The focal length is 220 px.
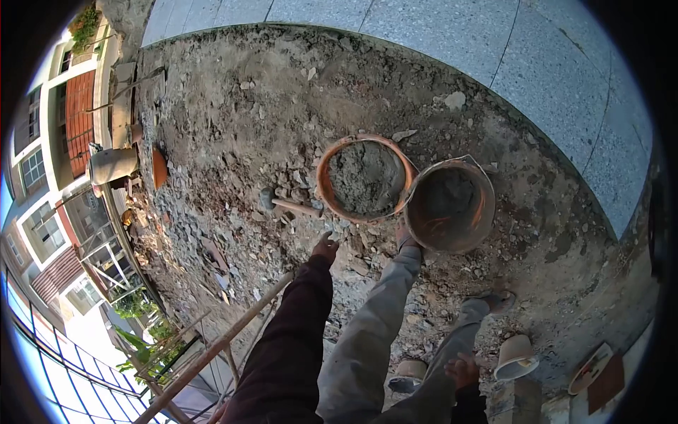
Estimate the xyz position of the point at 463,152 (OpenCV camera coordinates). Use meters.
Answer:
(0.380, -0.223, 0.530)

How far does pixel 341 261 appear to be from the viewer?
92.0 centimetres

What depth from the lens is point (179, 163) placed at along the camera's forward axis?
4.161 ft

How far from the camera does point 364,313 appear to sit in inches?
20.43

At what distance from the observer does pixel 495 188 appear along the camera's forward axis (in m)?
0.521

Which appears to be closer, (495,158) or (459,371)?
(459,371)

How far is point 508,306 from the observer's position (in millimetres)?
621

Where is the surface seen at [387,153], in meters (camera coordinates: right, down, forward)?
(0.135, -0.189, 0.518)

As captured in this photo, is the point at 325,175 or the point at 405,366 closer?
the point at 325,175

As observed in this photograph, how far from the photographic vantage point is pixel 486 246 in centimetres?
60.7

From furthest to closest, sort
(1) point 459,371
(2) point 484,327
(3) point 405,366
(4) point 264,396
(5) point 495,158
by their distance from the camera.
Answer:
(3) point 405,366 > (2) point 484,327 > (5) point 495,158 > (1) point 459,371 > (4) point 264,396

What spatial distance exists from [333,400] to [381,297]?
29.3cm

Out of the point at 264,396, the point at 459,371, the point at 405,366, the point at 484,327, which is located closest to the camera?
the point at 264,396

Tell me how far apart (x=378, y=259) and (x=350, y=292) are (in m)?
0.287

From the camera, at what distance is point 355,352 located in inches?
16.49

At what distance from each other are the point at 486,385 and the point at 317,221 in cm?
151.9

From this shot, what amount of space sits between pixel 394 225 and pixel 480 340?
76.0cm

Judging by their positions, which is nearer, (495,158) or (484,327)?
(495,158)

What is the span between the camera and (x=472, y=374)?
0.333m

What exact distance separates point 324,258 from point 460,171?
0.454 meters

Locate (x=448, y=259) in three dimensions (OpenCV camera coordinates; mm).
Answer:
(408, 111, 691)

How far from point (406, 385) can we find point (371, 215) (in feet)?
3.588

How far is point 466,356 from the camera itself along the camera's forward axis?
39.4 cm
